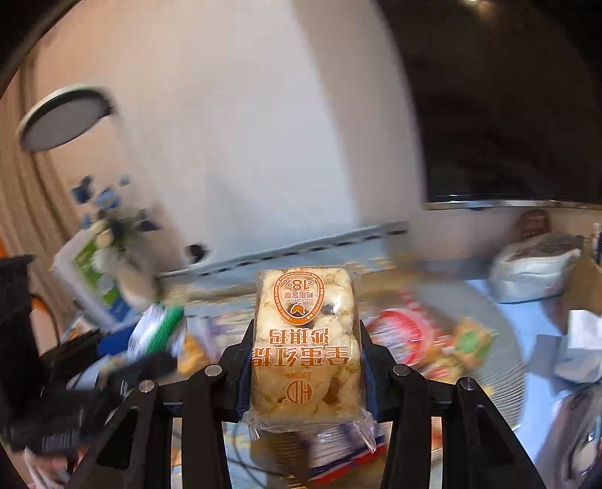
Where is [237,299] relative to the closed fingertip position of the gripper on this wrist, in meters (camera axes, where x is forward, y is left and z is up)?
(0.288, 0.120, -0.026)

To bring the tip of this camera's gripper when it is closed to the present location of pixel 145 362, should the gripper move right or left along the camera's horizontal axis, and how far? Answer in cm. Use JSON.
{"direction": "left", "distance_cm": 9.4}

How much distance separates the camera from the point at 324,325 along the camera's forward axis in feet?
0.322

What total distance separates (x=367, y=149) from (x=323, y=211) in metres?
0.122

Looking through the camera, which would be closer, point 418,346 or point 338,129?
point 418,346

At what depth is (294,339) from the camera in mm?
95

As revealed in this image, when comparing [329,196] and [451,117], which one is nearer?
[451,117]

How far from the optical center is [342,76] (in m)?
0.221

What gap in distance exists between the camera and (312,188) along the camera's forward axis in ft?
1.128

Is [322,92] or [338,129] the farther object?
[338,129]

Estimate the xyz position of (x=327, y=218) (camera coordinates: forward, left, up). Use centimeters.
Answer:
(37.0, -4.1, 7.8)

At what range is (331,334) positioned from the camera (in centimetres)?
9.5

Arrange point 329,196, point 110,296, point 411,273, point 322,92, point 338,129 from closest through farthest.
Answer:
1. point 322,92
2. point 338,129
3. point 411,273
4. point 329,196
5. point 110,296

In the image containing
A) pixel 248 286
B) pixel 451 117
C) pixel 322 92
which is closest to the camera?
pixel 451 117

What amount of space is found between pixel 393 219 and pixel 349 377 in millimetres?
308

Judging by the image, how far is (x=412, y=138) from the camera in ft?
0.836

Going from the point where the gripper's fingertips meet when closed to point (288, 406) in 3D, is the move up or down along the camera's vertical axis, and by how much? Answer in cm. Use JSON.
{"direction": "down", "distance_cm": 1.8}

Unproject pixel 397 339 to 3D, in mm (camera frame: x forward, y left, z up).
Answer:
(221, -99, -77)

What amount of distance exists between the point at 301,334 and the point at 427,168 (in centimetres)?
19.3

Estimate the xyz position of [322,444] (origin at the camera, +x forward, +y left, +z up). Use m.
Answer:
(0.169, -0.019, -0.165)

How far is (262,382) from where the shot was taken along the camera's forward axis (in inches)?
3.32

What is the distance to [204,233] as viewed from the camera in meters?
0.458

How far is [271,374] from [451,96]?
0.243 meters

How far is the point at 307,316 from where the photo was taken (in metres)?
0.101

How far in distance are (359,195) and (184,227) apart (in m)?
0.369

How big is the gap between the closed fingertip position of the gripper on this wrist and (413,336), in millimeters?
148

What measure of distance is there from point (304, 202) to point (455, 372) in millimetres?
318
